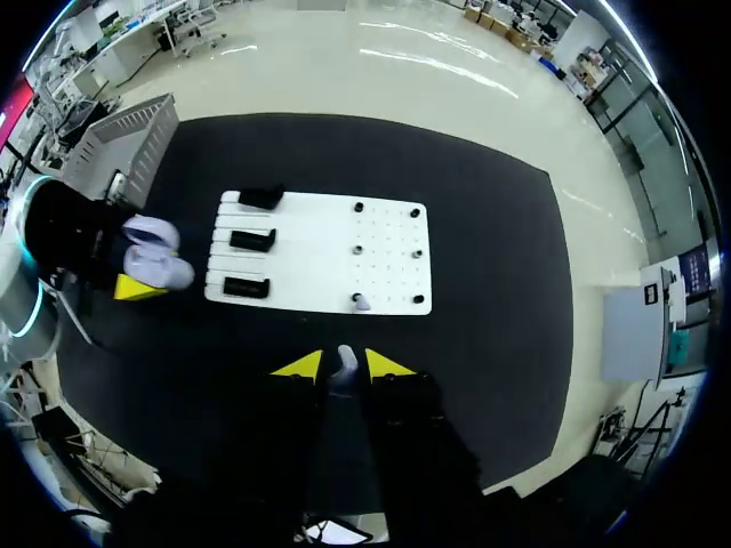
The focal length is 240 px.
How far off is the case near (158, 255) from whoever took this picture (inches)? Reply in plain English. 4.6 in from the camera.
Estimate depth: point (222, 119). [inches] Reply in plain English. I'd say 13.8 in.
How far is point (174, 267) from where the picture was taken (inches)? Reply in plain English. Depth: 4.8 in.
How far back from the lens is the board near (332, 268) (inches)? Reply in plain English. Depth: 11.8 in.
Report the depth value at point (486, 303). [inches] Reply in plain English. Around 12.5 in.
I need to know: is point (244, 170) over 20 in from the camera? Reply YES or NO. NO.
